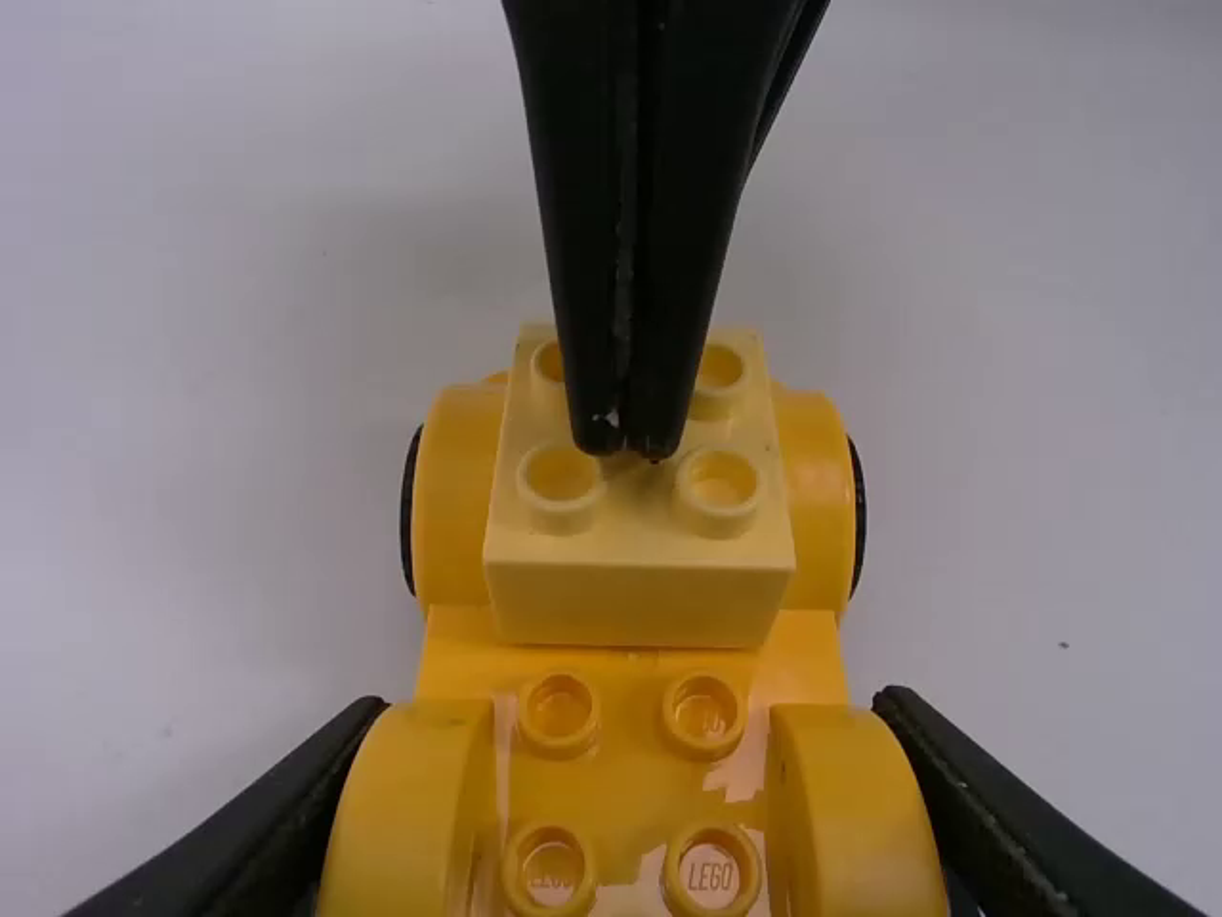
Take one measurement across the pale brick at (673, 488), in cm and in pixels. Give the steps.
True size ≈ 3.2 cm
Endpoints: (492, 485), (782, 491)
Apparent size = √((782 - 492)² + (491 - 485)²) = 290 px
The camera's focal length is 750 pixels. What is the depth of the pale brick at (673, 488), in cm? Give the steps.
Distance from the camera = focal length × true size / apparent size = 750 × 3.2 / 290 = 8.3 cm
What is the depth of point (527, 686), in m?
0.08
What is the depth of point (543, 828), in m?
0.07
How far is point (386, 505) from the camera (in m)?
0.13
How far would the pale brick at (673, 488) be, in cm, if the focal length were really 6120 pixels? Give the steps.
Distance from the camera = focal length × true size / apparent size = 6120 × 3.2 / 290 = 67.5 cm
